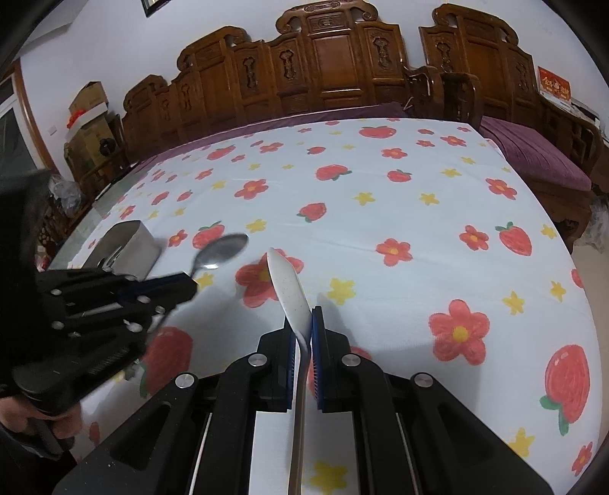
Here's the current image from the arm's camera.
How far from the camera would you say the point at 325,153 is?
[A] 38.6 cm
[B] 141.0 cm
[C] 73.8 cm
[A]
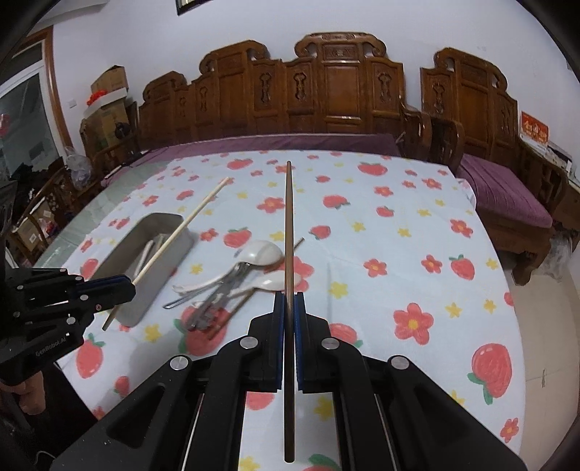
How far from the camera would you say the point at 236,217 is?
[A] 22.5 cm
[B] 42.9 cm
[B]
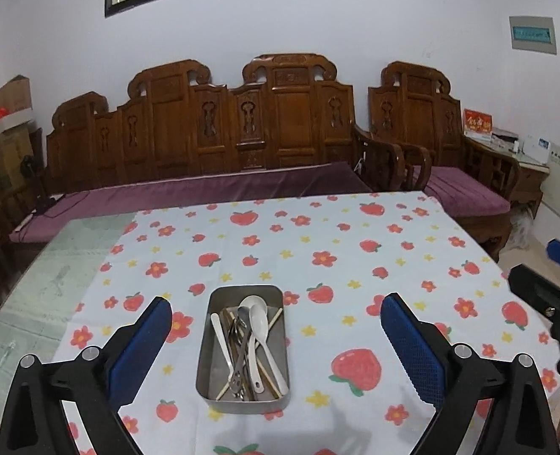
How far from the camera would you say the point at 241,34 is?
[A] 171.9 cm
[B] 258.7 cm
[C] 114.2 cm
[C]
